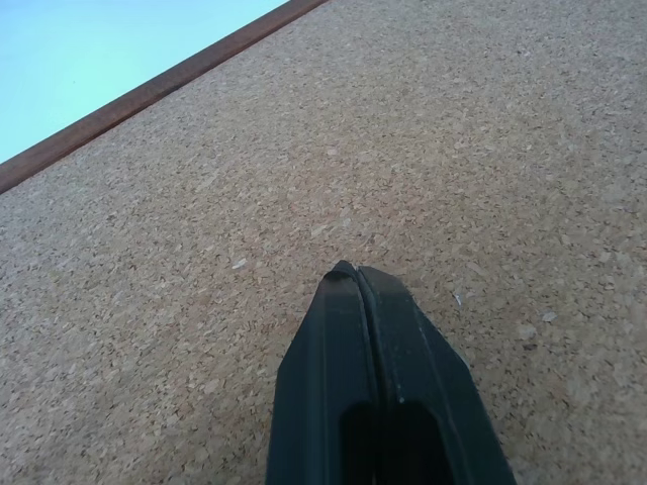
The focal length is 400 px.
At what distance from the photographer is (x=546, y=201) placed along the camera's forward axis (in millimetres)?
114

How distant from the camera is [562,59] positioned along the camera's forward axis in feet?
0.508

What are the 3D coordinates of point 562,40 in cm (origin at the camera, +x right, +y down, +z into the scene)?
(9.8, -8.4, 16.2)

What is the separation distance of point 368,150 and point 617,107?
0.278ft

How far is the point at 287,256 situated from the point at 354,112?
0.230ft

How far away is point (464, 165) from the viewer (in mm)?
128

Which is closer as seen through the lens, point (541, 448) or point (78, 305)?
point (541, 448)

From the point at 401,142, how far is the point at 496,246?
5.2cm

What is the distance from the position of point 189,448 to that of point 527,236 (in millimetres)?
99

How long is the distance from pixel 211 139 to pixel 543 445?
14.4cm

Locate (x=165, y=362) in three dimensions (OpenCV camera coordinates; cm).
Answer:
(-4.1, 3.0, 10.2)

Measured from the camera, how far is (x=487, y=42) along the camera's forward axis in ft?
0.559

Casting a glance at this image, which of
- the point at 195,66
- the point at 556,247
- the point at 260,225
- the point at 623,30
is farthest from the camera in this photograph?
the point at 195,66

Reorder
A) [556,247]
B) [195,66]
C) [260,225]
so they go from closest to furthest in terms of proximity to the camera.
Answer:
[556,247]
[260,225]
[195,66]

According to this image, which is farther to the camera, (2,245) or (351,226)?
(2,245)

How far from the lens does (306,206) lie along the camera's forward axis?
12.8 centimetres

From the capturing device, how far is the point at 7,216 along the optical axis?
5.91 inches

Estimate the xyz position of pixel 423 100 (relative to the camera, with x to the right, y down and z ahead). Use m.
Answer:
(0.038, -0.055, 0.152)

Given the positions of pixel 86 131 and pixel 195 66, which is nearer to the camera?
pixel 86 131

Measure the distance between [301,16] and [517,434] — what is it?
0.221 m

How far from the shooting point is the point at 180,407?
0.309 feet

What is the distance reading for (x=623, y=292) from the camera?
9.4cm

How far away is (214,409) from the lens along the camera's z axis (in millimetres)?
93
